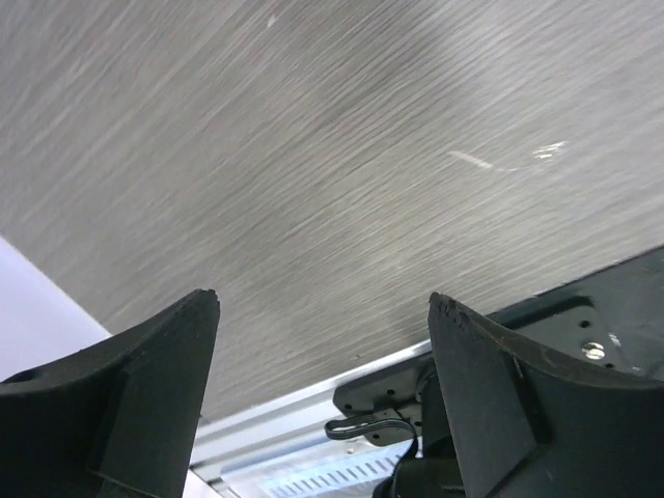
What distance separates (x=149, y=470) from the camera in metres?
0.091

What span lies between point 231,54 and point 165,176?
8.9cm

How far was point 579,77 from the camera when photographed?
0.190 metres

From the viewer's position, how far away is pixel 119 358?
0.275ft

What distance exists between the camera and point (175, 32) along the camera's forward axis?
0.211 m

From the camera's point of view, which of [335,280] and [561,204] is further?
[335,280]

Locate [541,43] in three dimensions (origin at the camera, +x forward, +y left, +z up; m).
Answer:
(0.186, -0.096, 0.096)

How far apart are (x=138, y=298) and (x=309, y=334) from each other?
5.39 inches

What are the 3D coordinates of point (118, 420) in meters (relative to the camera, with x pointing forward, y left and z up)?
(0.077, 0.041, -0.032)

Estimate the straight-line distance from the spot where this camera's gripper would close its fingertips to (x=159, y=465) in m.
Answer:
0.073

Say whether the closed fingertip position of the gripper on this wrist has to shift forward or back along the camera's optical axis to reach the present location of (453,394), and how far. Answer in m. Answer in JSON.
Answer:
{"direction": "back", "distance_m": 0.030}

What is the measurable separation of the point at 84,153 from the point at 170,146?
0.202ft

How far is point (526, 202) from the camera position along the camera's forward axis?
225 mm

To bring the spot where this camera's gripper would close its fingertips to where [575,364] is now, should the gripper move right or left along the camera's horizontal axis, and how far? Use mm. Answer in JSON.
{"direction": "right", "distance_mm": 53}

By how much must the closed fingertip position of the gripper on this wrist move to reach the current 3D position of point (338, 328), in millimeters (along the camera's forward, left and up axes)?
(147, -8, -38)

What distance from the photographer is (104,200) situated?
0.273 m

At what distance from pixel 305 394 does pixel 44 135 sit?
26.5 centimetres

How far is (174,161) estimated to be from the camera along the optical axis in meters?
0.249

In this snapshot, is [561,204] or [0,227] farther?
[0,227]

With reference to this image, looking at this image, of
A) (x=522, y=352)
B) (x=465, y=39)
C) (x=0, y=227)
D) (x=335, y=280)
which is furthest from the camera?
(x=0, y=227)

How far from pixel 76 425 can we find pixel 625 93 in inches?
9.53

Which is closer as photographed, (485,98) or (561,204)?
(485,98)

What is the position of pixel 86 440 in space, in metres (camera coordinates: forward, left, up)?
(0.067, 0.041, -0.031)

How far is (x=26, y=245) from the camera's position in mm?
308

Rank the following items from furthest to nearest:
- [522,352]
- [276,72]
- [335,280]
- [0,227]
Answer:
[0,227], [335,280], [276,72], [522,352]

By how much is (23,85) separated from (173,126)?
9.5 centimetres

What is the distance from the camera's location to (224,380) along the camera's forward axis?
348 millimetres
